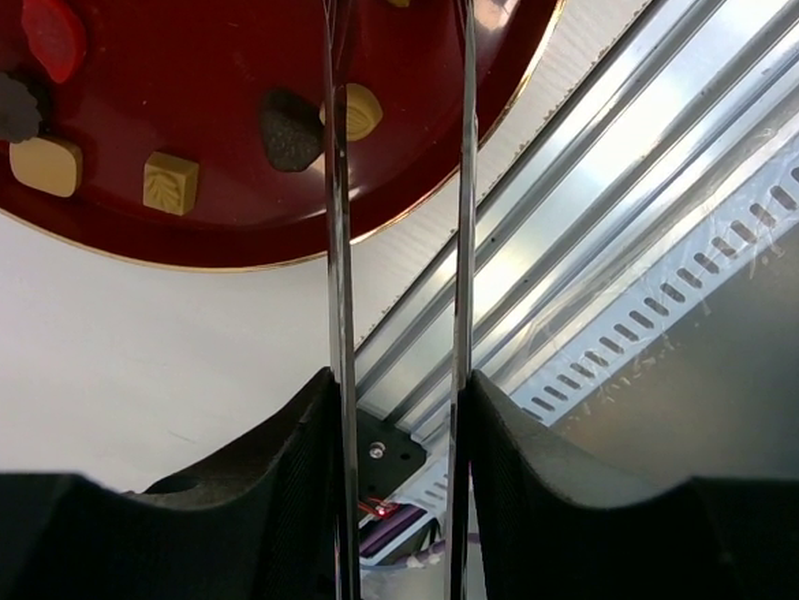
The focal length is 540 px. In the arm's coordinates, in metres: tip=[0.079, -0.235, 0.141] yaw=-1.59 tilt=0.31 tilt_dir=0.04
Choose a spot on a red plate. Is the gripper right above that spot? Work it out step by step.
Red plate: pixel (185, 58)
Where the gripper would land: (407, 206)
Offset right in the image ≈ -0.092 m
Offset up in the image ≈ 0.066 m
Image right, in the arm's axes = (cos(yaw), sin(yaw)) = (cos(-1.59), sin(-1.59)) = (-0.019, -1.000)
Image up, in the arm's axes = (-sin(yaw), cos(yaw)) = (1.000, -0.019)
Move = offset right × image right + offset up × image up = -0.092 × (-0.019, -1.000) + 0.066 × (1.000, -0.019) = (0.068, 0.091) m
New position = tip + move = (0.079, -0.235) + (0.068, 0.091) = (0.147, -0.144) m
Length of the move = √(0.068² + 0.091²) = 0.114 m
Lined up (within 0.02 m)? 0.114 ≥ 0.02, so no
